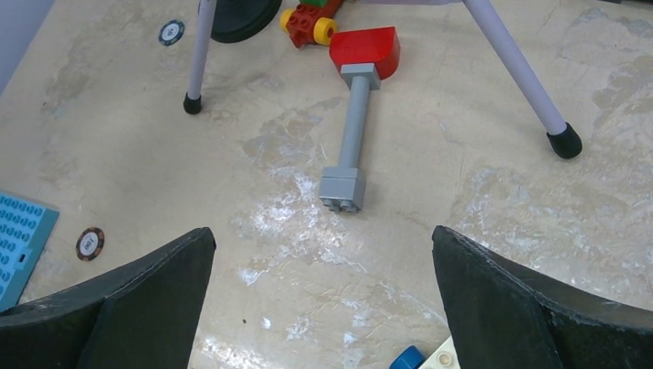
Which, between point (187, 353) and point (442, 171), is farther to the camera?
point (442, 171)

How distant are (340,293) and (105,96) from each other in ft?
1.40

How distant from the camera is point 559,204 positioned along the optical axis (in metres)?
0.31

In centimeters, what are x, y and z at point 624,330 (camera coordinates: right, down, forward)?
(4.1, 2.0, 5.5)

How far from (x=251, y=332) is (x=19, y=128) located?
49.6 centimetres

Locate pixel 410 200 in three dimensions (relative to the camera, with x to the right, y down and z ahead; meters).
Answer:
(0.073, 0.014, 0.349)

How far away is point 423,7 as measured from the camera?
0.41 meters

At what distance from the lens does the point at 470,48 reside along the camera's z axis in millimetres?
378

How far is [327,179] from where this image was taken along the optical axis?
0.35 metres

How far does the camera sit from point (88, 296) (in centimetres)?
8.2

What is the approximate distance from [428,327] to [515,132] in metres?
0.18

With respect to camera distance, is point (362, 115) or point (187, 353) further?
point (362, 115)

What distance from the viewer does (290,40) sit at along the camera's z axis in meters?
0.46

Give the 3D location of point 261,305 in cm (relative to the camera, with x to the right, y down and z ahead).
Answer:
(-5.9, 11.1, 36.3)

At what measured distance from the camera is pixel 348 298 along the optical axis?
340 mm

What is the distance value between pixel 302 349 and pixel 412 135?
214mm

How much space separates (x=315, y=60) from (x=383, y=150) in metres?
0.14

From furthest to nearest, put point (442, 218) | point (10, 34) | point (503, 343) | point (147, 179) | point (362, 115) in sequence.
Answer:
point (10, 34) → point (147, 179) → point (362, 115) → point (442, 218) → point (503, 343)

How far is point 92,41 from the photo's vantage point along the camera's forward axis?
0.59 meters

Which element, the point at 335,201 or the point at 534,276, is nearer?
the point at 534,276

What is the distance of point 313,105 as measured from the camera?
1.368 ft

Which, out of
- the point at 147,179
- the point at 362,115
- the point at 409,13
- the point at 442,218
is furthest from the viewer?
the point at 147,179
